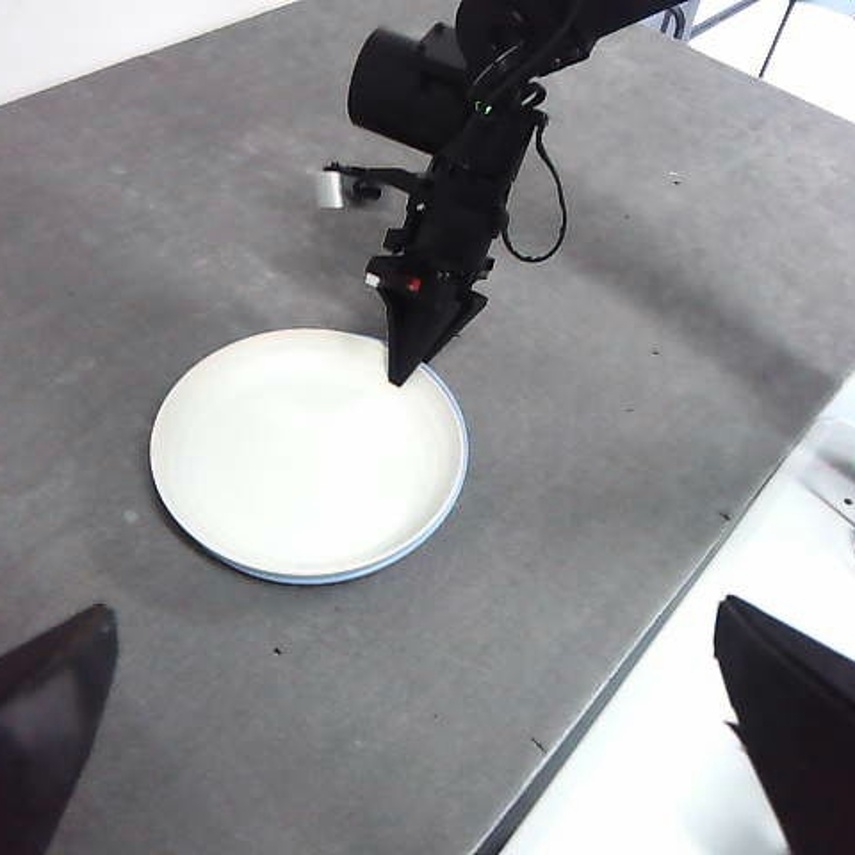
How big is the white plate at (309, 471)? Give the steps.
Real size ~ 21.3 cm
Edges: (150, 456), (467, 456)
Size in pixels = 467 - 150 = 317 px
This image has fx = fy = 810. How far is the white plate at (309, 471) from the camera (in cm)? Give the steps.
Depth = focal length * real size / size in pixels = 810 * 21.3 / 317 = 54.4 cm
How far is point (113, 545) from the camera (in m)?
0.51
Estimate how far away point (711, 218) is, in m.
0.80
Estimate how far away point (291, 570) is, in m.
0.50
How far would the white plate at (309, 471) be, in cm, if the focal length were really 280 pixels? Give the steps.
Depth = focal length * real size / size in pixels = 280 * 21.3 / 317 = 18.8 cm
